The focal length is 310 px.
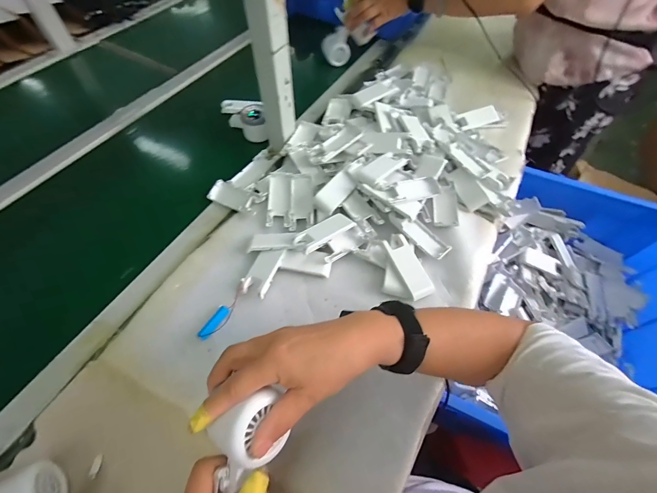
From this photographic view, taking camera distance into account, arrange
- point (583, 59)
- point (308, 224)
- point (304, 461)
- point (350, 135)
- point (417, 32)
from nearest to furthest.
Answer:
point (304, 461)
point (308, 224)
point (350, 135)
point (583, 59)
point (417, 32)

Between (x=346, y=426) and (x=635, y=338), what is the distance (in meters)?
0.619

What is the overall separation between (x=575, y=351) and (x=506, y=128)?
526mm

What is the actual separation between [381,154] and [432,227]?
0.159 metres

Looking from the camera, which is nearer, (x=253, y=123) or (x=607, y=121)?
(x=253, y=123)

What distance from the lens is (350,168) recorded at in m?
0.517

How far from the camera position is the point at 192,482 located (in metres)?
0.242

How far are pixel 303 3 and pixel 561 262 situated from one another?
2.927ft

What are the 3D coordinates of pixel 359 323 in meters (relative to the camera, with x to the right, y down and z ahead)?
(0.027, 0.067, 0.269)

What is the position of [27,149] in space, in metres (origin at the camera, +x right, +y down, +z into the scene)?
(-0.872, -0.282, 0.905)

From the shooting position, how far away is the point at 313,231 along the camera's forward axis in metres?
0.479

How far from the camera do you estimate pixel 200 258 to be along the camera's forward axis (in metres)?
0.475

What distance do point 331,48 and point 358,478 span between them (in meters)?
0.846

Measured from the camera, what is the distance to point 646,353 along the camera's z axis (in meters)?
0.575

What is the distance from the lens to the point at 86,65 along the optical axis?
805 millimetres

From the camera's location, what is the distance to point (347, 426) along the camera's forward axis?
1.241 feet

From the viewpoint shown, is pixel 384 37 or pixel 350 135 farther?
pixel 384 37

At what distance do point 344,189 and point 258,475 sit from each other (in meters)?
0.387

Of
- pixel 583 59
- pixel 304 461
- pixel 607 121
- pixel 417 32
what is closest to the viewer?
pixel 304 461

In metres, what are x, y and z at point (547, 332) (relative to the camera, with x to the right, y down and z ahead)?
(0.210, 0.082, 0.301)

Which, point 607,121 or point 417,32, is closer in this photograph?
point 607,121

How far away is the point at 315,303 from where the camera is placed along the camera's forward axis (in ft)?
1.505

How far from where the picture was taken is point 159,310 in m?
0.437
